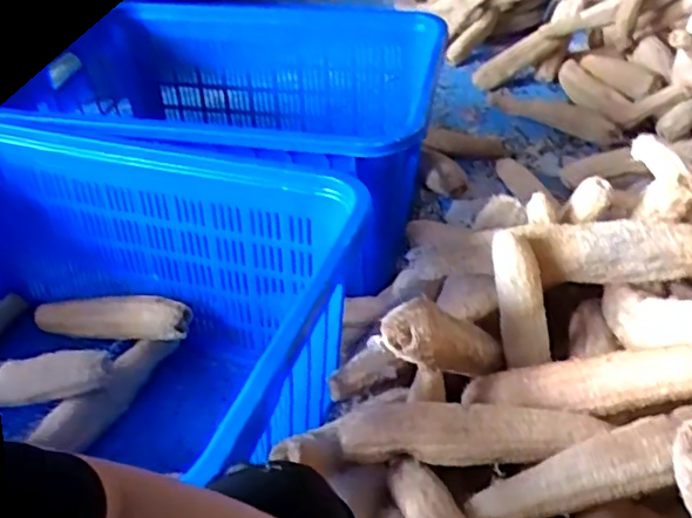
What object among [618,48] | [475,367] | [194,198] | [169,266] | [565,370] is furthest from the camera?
[618,48]

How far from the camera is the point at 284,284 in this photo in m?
1.100

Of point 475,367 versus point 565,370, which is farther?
point 475,367

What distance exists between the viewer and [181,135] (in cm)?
109.6

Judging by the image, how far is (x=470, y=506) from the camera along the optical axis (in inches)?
29.40

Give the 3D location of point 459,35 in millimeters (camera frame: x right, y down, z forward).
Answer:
(371, -733, 2183)

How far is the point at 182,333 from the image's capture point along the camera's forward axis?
113.5 centimetres

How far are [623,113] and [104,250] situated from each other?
136.0cm

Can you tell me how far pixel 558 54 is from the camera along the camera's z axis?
2.040 m

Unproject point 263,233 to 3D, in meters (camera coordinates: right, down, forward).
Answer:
(-0.130, -0.040, 1.046)

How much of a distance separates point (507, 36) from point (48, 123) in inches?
68.57

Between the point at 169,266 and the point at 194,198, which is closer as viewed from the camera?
the point at 194,198

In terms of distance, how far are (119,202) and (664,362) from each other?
0.837m

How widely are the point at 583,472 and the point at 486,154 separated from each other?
1.128m

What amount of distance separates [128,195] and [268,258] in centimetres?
25.2

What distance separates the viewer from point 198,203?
104.6 centimetres

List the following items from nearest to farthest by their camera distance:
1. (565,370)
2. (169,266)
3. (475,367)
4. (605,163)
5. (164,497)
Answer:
(164,497), (565,370), (475,367), (169,266), (605,163)

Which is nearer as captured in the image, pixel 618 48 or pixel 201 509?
pixel 201 509

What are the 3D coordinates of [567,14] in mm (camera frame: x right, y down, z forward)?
(686, -759, 2065)

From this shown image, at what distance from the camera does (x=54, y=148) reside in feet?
3.611

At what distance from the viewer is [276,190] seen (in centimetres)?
101.1

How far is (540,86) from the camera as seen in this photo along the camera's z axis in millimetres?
2044

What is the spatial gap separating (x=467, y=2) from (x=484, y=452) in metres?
1.702
